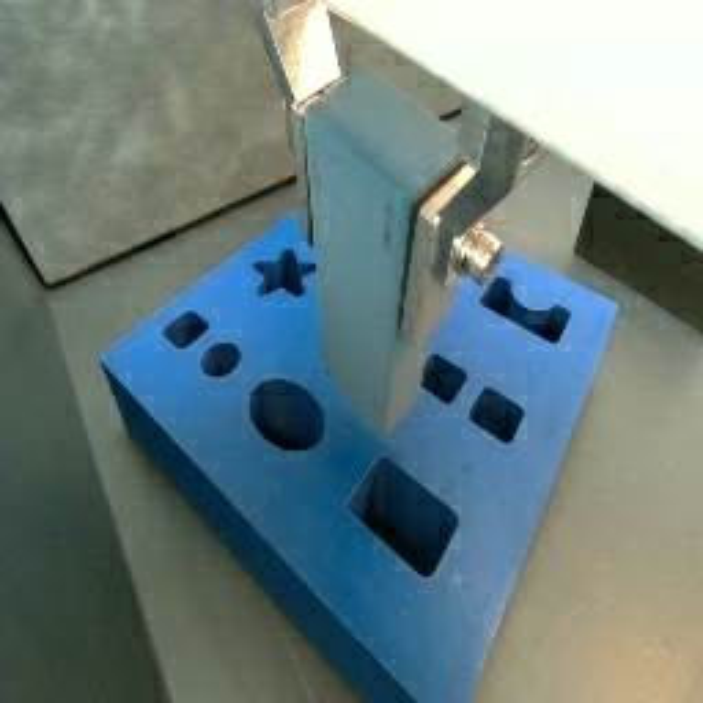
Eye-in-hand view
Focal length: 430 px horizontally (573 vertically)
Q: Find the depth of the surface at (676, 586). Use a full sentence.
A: The camera is separated from the surface at (676, 586) by 0.22 m.
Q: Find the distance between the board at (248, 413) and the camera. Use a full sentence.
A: In this image, the depth of the board at (248, 413) is roughly 0.22 m.
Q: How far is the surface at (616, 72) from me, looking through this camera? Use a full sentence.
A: The distance from the camera to the surface at (616, 72) comes out to 0.06 m.
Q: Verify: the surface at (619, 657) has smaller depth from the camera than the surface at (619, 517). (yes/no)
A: Yes
